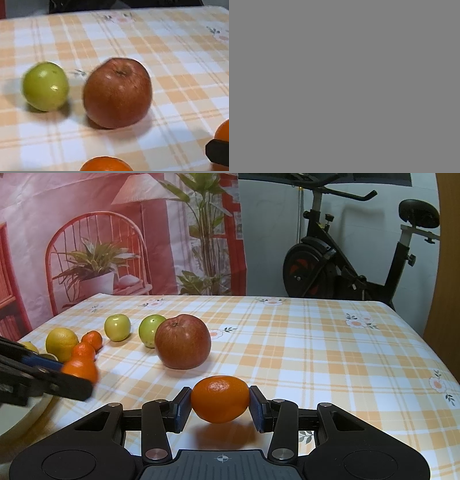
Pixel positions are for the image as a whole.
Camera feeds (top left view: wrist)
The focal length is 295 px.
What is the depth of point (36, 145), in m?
0.26
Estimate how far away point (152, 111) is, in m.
0.30
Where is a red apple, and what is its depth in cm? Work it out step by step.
Position in the image: (117, 92)
Edge pixels: (117, 57), (117, 128)
Size in the image = 128 - 57 = 71 px
Actual size ≈ 6.3 cm
Distance from the camera = focal length * actual size / size in the image = 295 * 6.3 / 71 = 26.2 cm
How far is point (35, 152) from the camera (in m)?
0.25
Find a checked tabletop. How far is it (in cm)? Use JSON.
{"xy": [210, 74], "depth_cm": 36.0}
